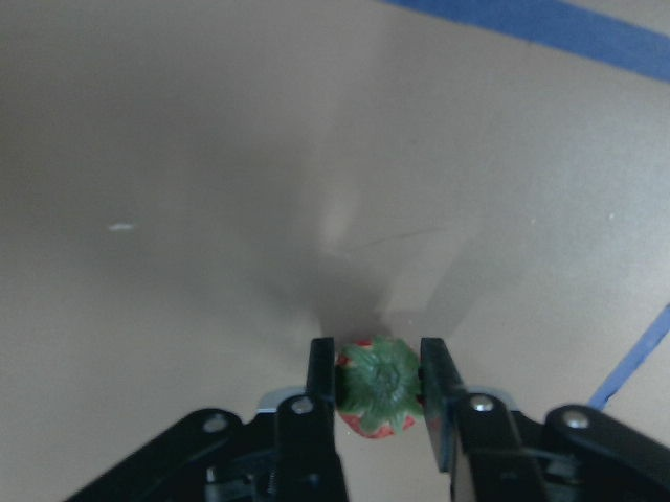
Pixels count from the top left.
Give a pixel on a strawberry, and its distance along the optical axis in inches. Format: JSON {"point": [379, 384], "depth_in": 5.9}
